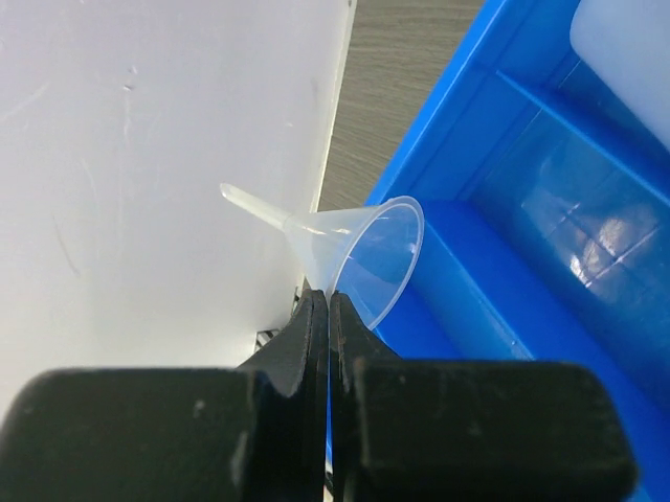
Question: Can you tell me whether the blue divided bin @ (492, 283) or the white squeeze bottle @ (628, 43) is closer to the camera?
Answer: white squeeze bottle

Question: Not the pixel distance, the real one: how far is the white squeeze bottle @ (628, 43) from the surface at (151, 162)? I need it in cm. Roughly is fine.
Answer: 37

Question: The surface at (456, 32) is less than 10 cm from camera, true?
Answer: nope

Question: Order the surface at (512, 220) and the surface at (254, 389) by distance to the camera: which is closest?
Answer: surface at (254, 389)

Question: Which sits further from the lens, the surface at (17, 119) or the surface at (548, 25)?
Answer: surface at (17, 119)

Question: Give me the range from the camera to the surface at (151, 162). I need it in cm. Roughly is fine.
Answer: 39

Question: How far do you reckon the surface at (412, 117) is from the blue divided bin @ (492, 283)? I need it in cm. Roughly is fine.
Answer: 16

